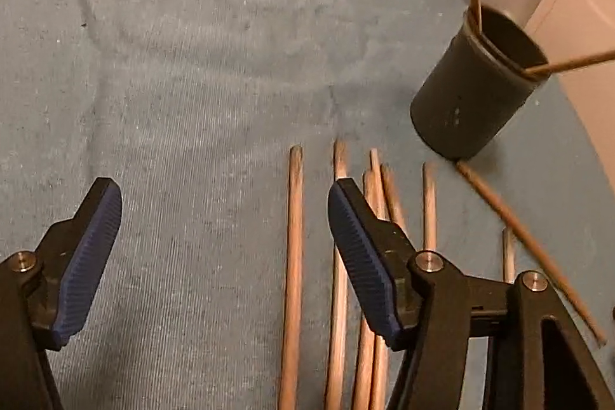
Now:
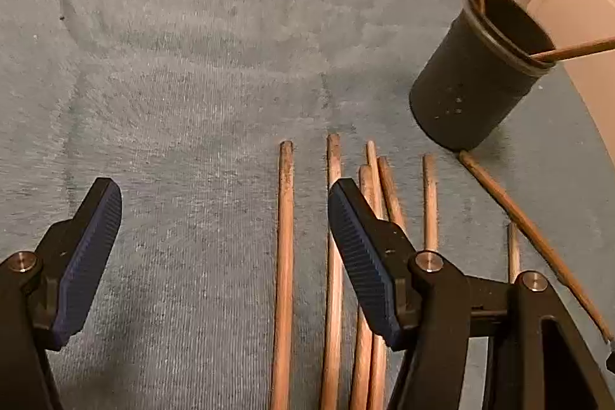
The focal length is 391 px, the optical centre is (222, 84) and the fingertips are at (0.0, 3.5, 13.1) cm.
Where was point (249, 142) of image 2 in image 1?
[261, 145]
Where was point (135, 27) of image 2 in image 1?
[154, 37]
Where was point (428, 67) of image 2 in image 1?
[428, 81]
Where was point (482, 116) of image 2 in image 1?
[479, 127]
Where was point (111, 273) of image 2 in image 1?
[132, 263]
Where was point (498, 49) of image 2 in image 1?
[494, 63]
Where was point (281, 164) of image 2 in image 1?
[290, 167]
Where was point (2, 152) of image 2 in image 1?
[26, 149]
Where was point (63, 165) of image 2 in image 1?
[86, 162]
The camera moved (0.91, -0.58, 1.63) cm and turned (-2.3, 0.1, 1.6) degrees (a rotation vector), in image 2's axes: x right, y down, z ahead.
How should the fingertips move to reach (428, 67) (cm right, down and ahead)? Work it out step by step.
Same point in image 1: (428, 81)
Lens distortion: too large to triangulate
Depth by eye: about 26.1 cm
Right of the camera: about 15.3 cm
Down from the camera: about -1.3 cm
Offset = (right, down, depth) - fingertips = (15.3, -1.3, 26.1) - (0.0, 3.5, 13.1) = (15.3, -4.8, 13.0) cm
Is that point where the fingertips would close? no
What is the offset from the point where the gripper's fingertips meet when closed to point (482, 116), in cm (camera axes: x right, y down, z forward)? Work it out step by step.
Same point in image 1: (479, 127)
Lens distortion: too large to triangulate
Depth by eye: about 22.3 cm
Right of the camera: about 17.7 cm
Down from the camera: about 2.1 cm
Offset = (right, down, depth) - fingertips = (17.7, 2.1, 22.3) - (0.0, 3.5, 13.1) = (17.7, -1.4, 9.2) cm
Is that point where the fingertips would close? no
